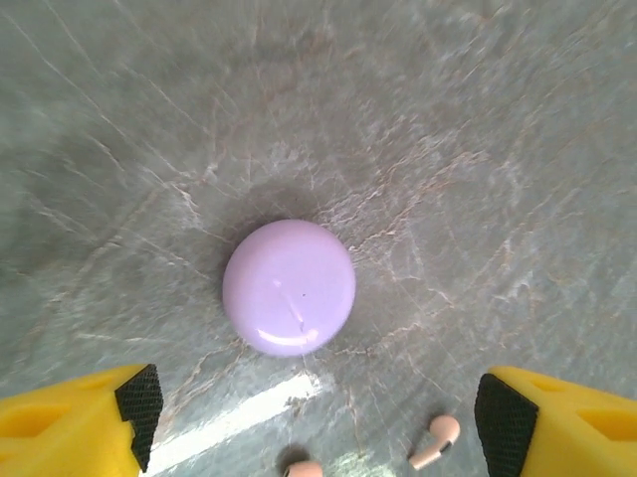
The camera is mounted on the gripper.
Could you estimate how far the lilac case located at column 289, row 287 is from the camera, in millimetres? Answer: approx. 133 millimeters
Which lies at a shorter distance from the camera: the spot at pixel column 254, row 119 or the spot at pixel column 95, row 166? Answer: the spot at pixel column 95, row 166
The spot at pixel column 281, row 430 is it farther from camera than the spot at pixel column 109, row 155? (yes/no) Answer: yes
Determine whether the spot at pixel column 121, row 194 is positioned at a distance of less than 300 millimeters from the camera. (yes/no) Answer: yes
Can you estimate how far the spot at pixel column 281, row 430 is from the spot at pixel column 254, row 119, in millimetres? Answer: approx. 126 millimeters
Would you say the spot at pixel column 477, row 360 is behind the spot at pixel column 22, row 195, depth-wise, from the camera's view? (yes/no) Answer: yes
